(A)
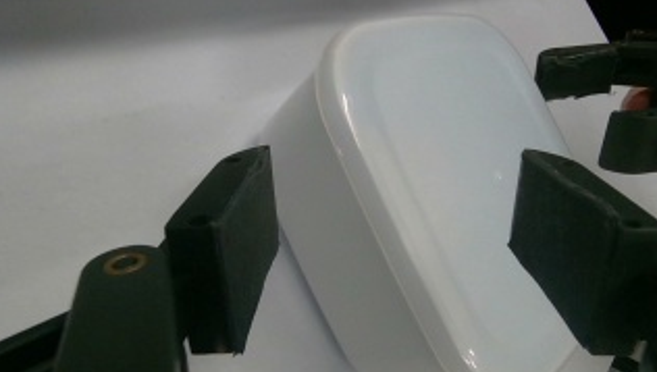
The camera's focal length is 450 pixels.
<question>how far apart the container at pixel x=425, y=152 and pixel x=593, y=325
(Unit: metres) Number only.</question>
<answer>0.070</answer>
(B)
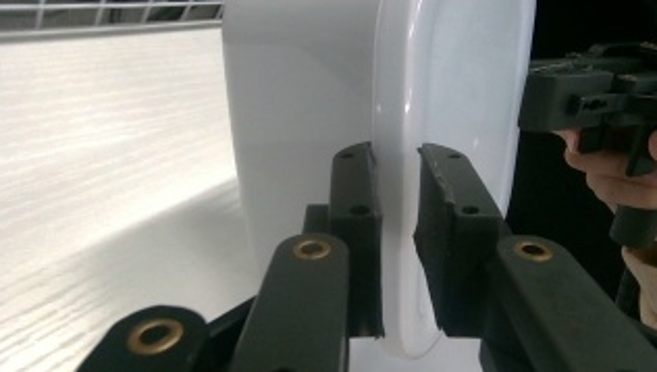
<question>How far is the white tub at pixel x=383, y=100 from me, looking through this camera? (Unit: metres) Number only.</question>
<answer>0.114</answer>
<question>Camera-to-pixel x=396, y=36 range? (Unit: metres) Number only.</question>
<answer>0.109</answer>
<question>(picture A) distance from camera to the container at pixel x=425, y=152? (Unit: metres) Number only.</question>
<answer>0.133</answer>
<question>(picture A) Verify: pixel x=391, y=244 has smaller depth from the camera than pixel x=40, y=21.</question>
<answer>yep</answer>
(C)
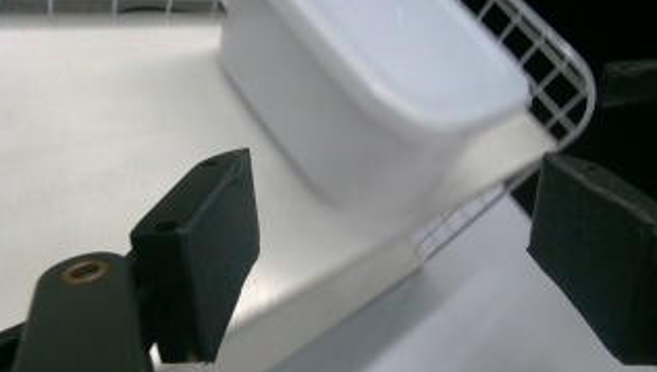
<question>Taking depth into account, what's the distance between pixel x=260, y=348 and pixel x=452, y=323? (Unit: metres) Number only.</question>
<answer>0.210</answer>
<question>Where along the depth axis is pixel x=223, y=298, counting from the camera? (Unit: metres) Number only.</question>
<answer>0.089</answer>
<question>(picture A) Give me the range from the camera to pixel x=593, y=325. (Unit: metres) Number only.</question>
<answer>0.076</answer>
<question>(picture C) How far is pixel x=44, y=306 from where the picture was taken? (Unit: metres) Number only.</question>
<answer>0.065</answer>
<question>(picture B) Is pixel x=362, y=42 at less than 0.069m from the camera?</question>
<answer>nope</answer>
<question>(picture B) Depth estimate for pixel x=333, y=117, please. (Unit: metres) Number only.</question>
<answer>0.142</answer>
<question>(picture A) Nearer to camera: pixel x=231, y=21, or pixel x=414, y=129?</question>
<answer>pixel x=414, y=129</answer>
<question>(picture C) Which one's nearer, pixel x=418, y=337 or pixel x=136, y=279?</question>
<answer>pixel x=136, y=279</answer>
